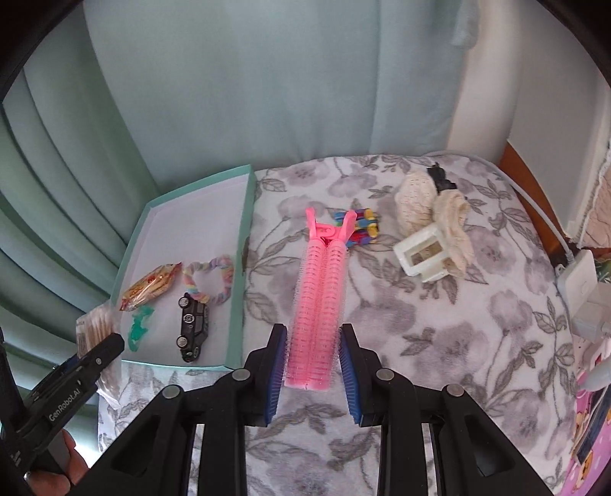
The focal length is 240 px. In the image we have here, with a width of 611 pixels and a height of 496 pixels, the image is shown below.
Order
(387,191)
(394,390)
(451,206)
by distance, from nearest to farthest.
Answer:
(394,390) < (451,206) < (387,191)

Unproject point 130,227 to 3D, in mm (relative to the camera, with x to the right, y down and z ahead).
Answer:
(-326, -74, 330)

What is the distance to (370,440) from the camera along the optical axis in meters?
0.156

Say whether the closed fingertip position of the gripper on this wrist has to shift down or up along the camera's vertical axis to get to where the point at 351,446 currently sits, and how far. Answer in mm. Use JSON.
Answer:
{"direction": "down", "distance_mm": 115}

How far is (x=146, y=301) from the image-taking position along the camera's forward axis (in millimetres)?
256

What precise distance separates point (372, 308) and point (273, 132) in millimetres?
280

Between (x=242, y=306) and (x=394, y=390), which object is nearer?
(x=394, y=390)

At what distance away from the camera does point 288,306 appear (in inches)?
9.32

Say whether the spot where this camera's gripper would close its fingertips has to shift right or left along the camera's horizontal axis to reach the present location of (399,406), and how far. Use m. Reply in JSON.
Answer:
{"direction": "right", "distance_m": 0.027}

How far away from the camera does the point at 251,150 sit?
33.1cm

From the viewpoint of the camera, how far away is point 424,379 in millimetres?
173

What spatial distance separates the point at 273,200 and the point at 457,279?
0.851 feet

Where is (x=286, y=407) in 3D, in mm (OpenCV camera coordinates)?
(-21, 125, 186)

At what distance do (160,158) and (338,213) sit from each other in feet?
1.073

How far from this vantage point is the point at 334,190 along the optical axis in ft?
1.016

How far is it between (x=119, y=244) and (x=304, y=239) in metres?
0.332

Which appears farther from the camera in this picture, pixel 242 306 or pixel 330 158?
pixel 330 158

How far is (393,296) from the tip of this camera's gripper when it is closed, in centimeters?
12.2

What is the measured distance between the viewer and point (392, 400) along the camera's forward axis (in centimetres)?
6.3

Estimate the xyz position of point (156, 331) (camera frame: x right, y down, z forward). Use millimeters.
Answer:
(-199, 82, 252)

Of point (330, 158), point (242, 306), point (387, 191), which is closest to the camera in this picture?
point (242, 306)

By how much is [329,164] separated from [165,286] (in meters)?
0.292

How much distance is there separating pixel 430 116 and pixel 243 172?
0.304 m

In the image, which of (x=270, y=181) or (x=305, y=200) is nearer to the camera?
(x=305, y=200)

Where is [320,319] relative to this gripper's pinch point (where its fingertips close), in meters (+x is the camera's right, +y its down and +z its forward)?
(0.004, -0.011, -0.014)

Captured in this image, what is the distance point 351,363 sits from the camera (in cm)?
8.6

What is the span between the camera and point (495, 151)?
282 millimetres
